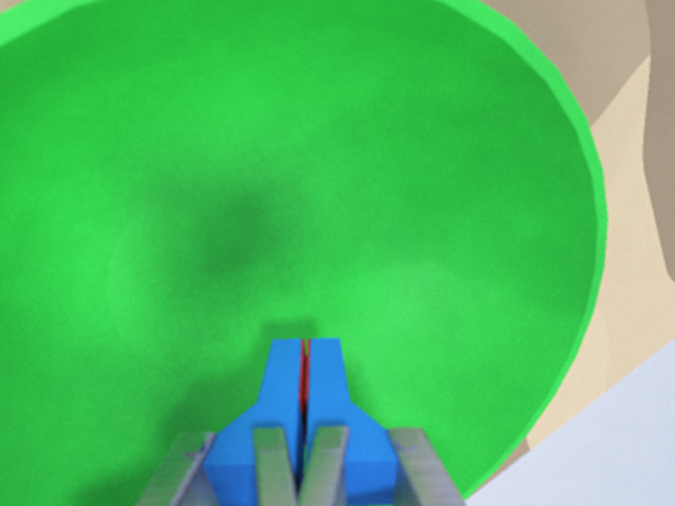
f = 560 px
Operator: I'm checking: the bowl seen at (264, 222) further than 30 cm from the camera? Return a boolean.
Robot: False
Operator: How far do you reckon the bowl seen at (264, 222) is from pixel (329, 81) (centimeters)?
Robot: Approx. 4.2 cm.
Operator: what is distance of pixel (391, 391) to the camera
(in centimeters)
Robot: Approx. 17.8 cm.
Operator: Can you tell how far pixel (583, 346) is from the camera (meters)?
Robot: Approx. 0.235 m.
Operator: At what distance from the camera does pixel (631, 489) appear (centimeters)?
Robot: Approx. 188.4 cm.
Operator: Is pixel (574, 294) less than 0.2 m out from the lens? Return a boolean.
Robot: True
